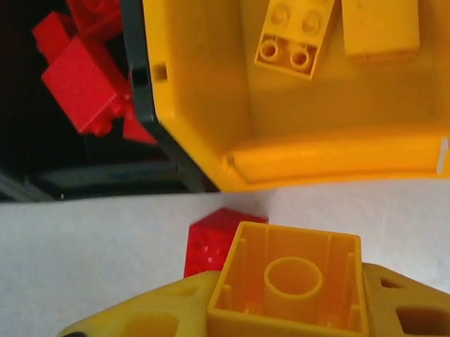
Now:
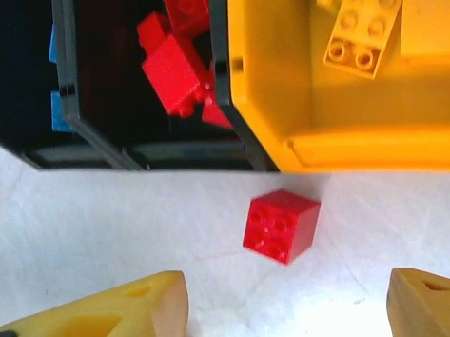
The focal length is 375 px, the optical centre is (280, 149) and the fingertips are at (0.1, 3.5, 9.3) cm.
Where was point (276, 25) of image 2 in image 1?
[201, 21]
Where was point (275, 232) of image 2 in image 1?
[221, 260]
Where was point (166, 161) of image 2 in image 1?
[84, 188]
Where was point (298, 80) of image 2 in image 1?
[233, 83]
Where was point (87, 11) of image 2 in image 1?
out of view
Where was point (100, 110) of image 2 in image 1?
out of view
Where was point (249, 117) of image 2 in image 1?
[179, 133]
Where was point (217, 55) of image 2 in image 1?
[134, 63]
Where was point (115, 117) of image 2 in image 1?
[11, 141]
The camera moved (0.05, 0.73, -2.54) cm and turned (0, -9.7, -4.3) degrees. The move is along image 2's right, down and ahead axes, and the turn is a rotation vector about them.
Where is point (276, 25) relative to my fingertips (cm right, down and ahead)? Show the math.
Match in image 1: (201, 21)
Lens distortion: small
With the camera's turn undone = (201, 21) rotated by (0, 9.7, 4.3) degrees = (275, 20)
Shift in y = 20 - 25 = -5 px, too small to triangulate
Depth ≈ 19.6 cm
Right of the camera = (x - centre x) · depth / focal length = (276 - 280) · 19.6 / 375 = -0.2 cm
Down from the camera = (y - centre y) · depth / focal length = (25 - 149) · 19.6 / 375 = -6.5 cm
From the fingertips = (right, down, depth) - fingertips = (-0.2, -6.5, 19.6) - (0.1, 3.5, 9.3) = (-0.3, -10.0, 10.3) cm
Would the fingertips close on that exact spot? no
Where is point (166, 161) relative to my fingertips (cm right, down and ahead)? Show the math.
Match in image 1: (84, 188)
Lens distortion: small
With the camera's turn undone = (84, 188) rotated by (0, 9.7, 4.3) degrees = (157, 174)
Shift in y = 174 - 161 = 13 px
Pixels from centre = 174 - 149 = 25 px
Depth = (focal length · move down - pixels from centre · move ahead) / shift = (375 · 0.73 - 25 · (-2.54)) / 13 = (273.75 - (-63.5)) / 13 = 337.25 / 13 = 25.9 cm
Right of the camera = (x - centre x) · depth / focal length = (166 - 280) · 25.9 / 375 = -7.9 cm
Down from the camera = (y - centre y) · depth / focal length = (161 - 149) · 25.9 / 375 = 0.8 cm
From the fingertips = (right, down, depth) - fingertips = (-7.9, 0.8, 25.9) - (0.1, 3.5, 9.3) = (-8.0, -2.7, 16.6) cm
Would the fingertips close on that exact spot? no
